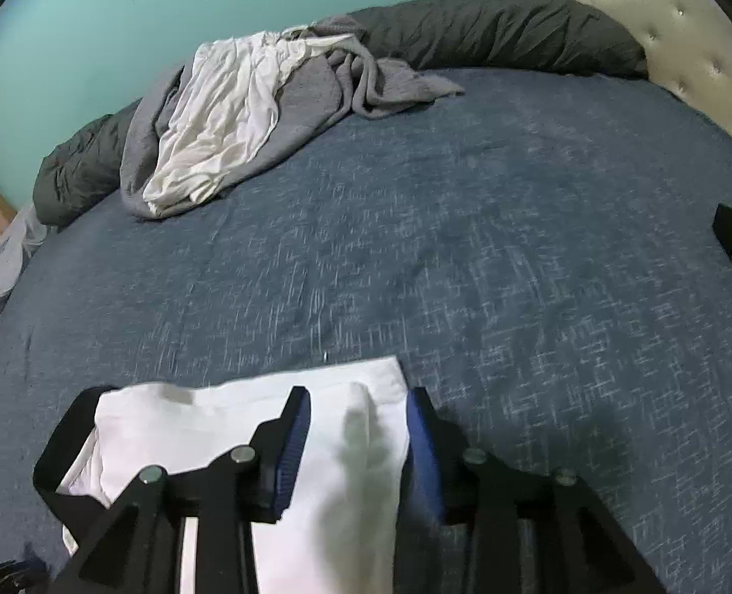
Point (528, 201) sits 9.0 inches from the camera.
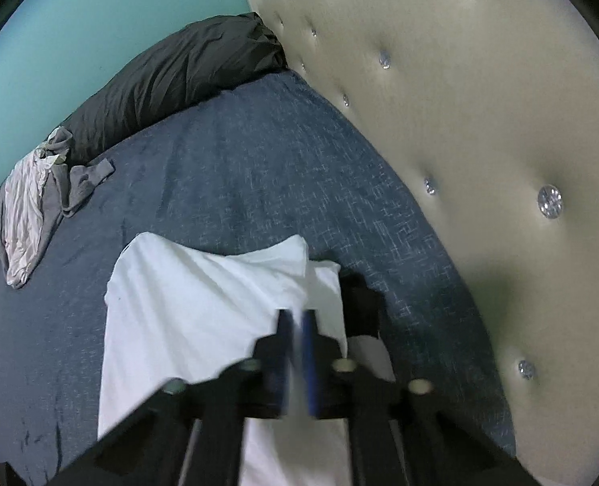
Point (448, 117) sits 5.6 inches from the camera.
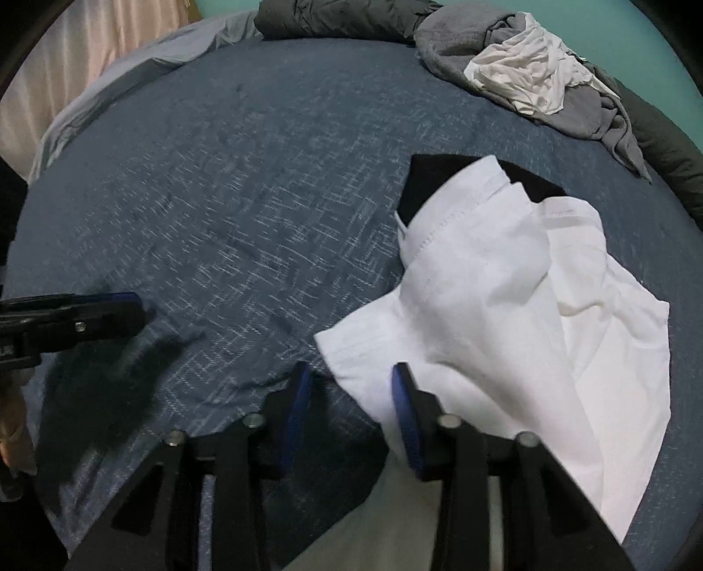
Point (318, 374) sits 5.5 inches from the camera.
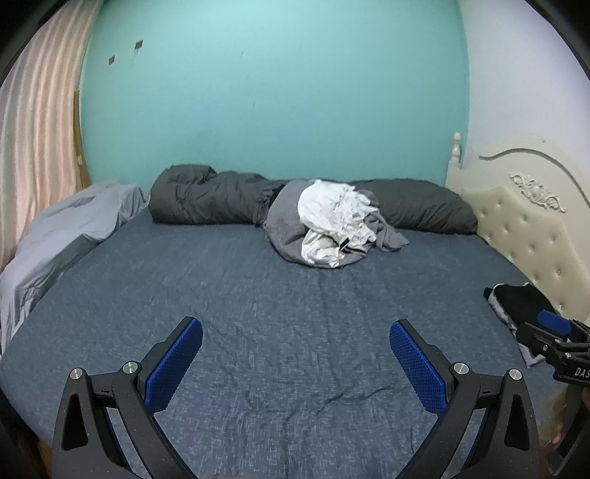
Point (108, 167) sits 46.4 inches from the camera.
